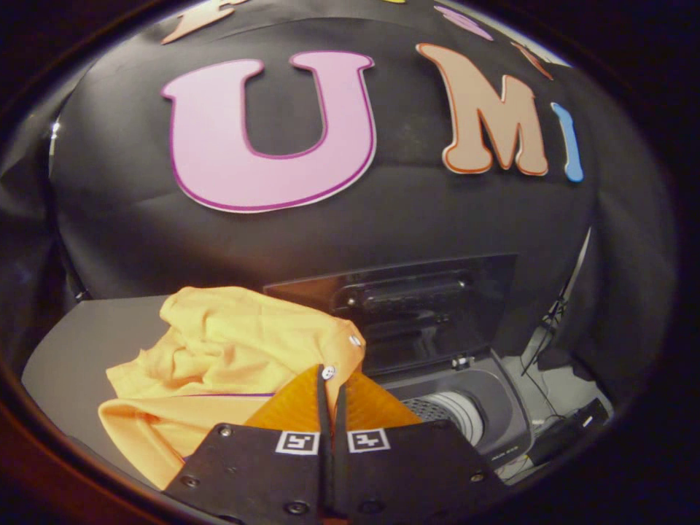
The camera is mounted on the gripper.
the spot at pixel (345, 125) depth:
0.245 meters.
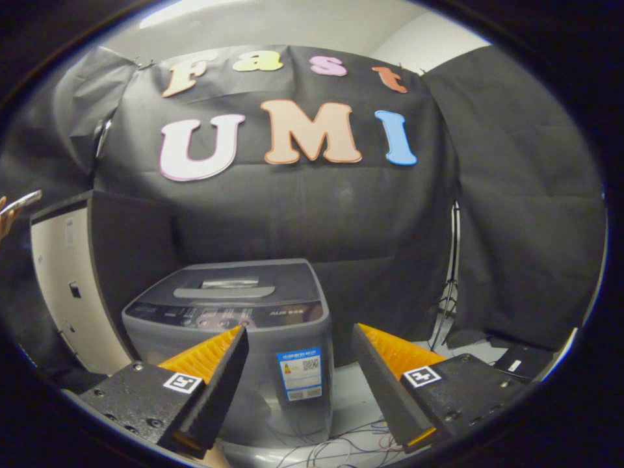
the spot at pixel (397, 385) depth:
0.063 meters.
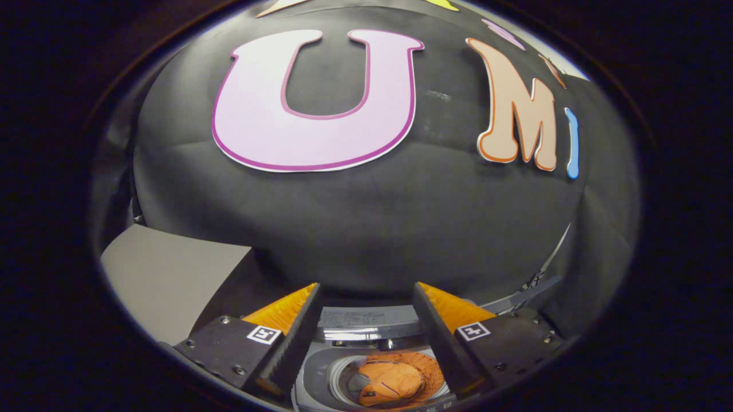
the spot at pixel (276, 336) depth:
0.062 meters.
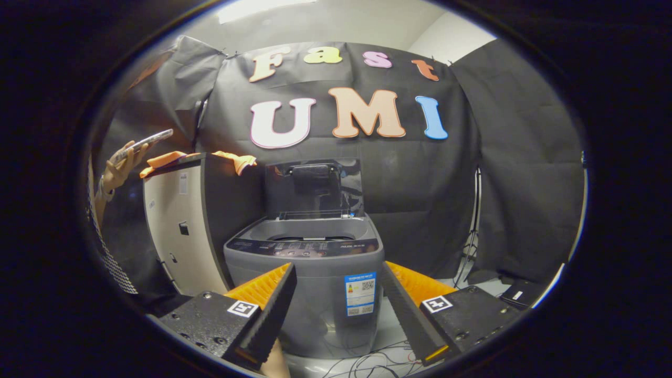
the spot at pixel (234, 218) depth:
0.404 meters.
